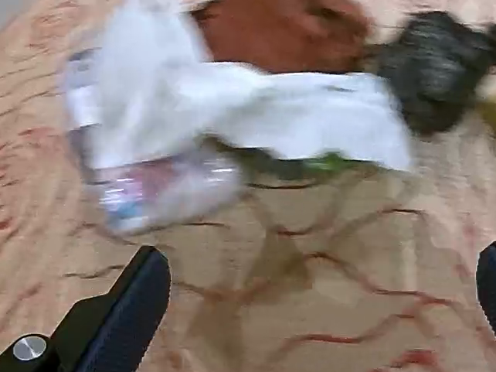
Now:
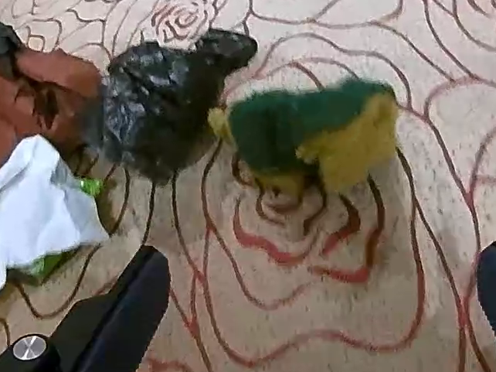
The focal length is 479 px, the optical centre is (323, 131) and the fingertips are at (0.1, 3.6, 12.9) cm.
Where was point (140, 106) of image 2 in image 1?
[451, 66]
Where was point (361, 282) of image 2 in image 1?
out of view
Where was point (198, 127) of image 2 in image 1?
[463, 101]
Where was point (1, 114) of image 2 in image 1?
[273, 22]
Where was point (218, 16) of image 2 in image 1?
[459, 10]
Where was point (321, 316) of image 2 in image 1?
out of view
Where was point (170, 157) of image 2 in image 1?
[450, 118]
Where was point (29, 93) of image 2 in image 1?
[319, 14]
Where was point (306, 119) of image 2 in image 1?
out of view
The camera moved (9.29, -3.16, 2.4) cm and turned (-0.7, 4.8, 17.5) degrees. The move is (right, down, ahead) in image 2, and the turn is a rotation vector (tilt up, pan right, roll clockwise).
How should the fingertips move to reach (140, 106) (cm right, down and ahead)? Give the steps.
Match in image 1: (451, 66)
Lens distortion: small
Corrected for the turn = (451, 66) rotated by (0.7, -4.8, -17.5) degrees = (384, 32)
Disparity in x = 384 - 140 = 244 px
Pixels from centre = 384 - 323 = 61 px
Depth = (focal length · move right - pixels from centre · move ahead) / disparity = (479 · 9.29 - 61 · 2.4) / 244 = (4449.91 - 146.4) / 244 = 4303.51 / 244 = 17.6 cm
Right of the camera ≈ -7.1 cm
Down from the camera ≈ -1.0 cm
From the fingertips = (right, down, depth) - fingertips = (-7.1, -1.0, 17.6) - (0.1, 3.6, 12.9) = (-7.2, -4.6, 4.7) cm
Between the fingers? no
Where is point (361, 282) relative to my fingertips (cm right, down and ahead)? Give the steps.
Match in image 1: out of view, so can't triangulate
Depth by eye ≈ 14.6 cm
Right of the camera ≈ 1.2 cm
Down from the camera ≈ 4.8 cm
From the fingertips = (right, down, depth) - fingertips = (1.2, 4.8, 14.6) - (0.1, 3.6, 12.9) = (1.1, 1.2, 1.7) cm
Between the fingers? maybe
